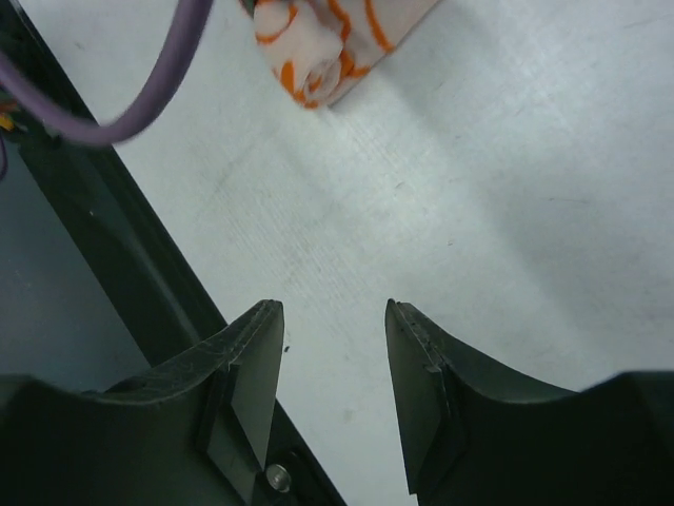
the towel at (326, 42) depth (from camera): 261 mm
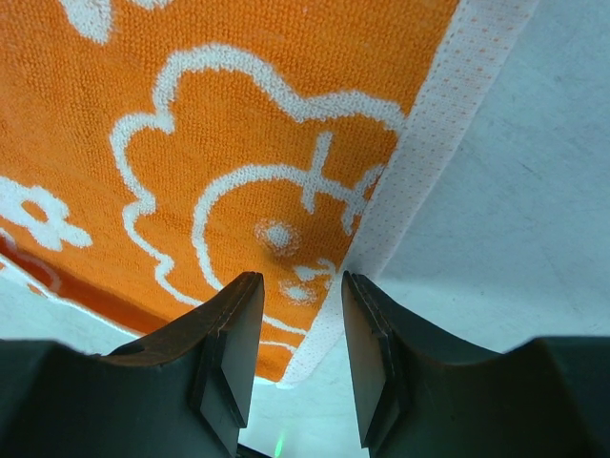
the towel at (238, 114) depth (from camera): 112 mm
